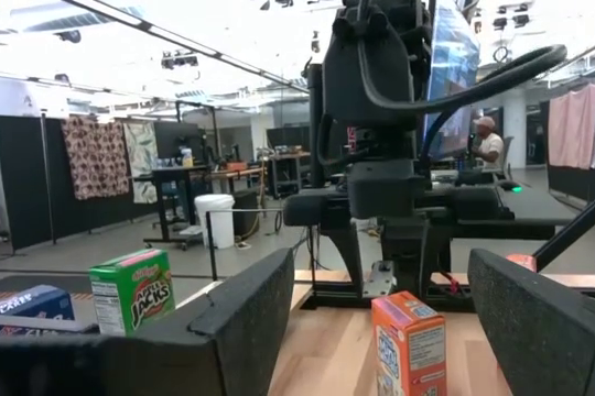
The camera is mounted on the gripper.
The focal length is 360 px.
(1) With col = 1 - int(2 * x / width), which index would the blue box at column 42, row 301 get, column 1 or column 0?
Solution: column 1
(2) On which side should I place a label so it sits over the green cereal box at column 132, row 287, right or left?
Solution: left
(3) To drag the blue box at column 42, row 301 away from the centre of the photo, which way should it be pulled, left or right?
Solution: left
